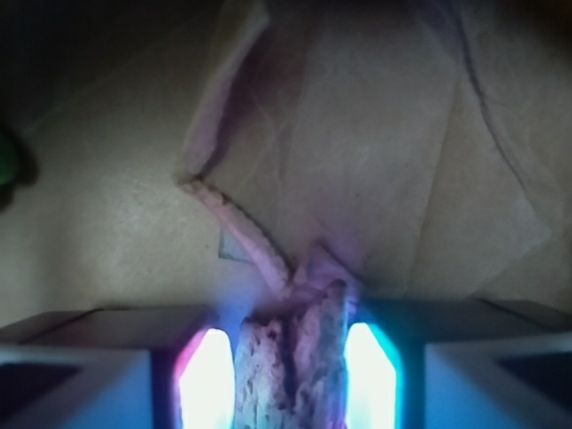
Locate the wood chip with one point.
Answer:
(290,369)

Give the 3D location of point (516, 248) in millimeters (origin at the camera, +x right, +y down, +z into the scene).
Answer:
(48, 7, 66)

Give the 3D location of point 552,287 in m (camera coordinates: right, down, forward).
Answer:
(0.057, 0.015, 0.065)

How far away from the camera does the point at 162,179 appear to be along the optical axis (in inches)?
2.51

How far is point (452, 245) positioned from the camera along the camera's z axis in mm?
66

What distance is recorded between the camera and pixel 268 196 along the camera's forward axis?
0.219ft

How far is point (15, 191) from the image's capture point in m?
0.063

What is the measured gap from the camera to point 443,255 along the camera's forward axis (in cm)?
6.6

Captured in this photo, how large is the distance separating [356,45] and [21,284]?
8.7cm

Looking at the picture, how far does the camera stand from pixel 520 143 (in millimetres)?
66

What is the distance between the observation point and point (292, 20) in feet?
0.212

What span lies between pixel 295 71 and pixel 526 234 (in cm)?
5.9

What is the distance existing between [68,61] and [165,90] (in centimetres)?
2.3

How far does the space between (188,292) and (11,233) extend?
4.1 cm

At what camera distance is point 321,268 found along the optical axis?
0.212ft
